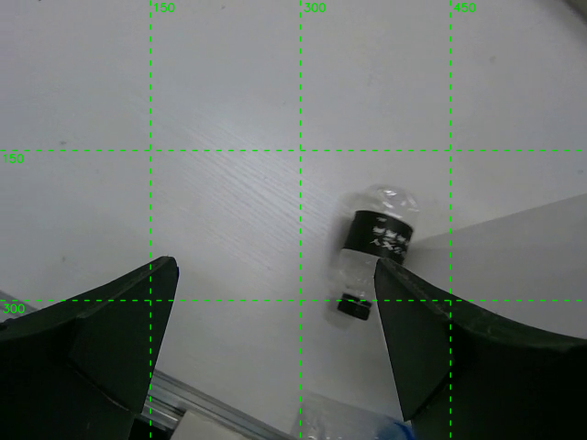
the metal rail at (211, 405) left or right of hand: left
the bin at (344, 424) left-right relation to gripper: right
